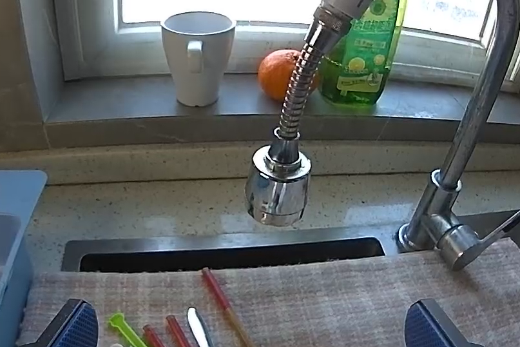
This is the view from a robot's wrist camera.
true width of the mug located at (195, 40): 2.8in
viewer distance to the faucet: 11.1in
